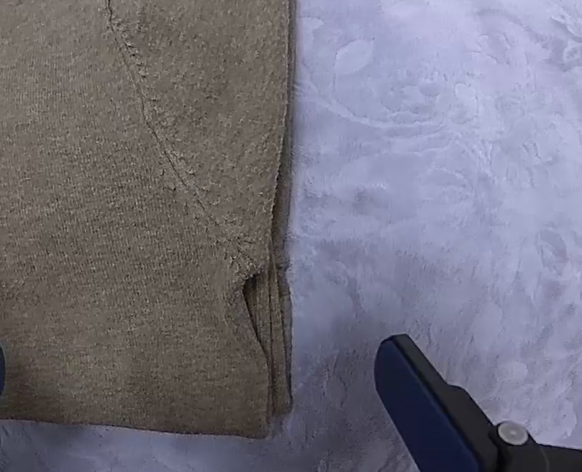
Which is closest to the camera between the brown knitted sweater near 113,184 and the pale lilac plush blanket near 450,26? brown knitted sweater
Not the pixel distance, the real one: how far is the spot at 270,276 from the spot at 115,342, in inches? 3.4
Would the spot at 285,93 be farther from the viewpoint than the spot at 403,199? No.
